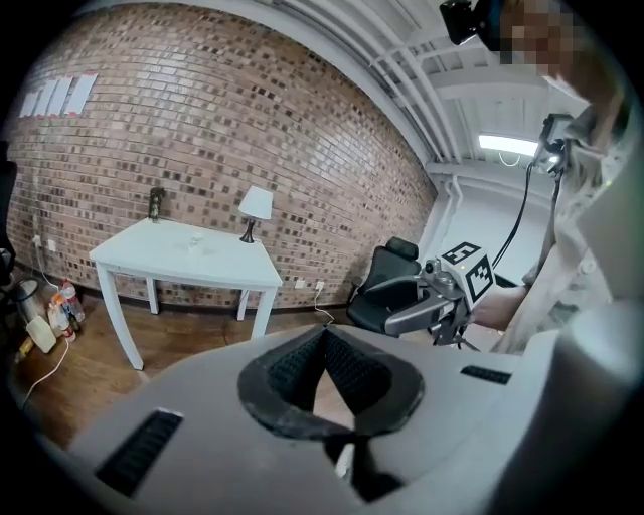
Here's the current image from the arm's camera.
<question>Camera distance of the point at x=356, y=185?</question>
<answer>1461 mm.</answer>
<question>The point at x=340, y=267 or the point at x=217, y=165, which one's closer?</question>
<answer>The point at x=217, y=165.</answer>
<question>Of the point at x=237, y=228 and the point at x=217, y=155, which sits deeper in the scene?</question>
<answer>The point at x=237, y=228.</answer>
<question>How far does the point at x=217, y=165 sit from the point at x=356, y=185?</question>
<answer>1238 mm.</answer>
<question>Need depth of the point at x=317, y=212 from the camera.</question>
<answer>1357 mm.</answer>
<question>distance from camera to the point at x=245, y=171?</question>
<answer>899 mm.</answer>
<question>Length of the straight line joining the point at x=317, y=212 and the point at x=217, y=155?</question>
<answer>905 mm.</answer>
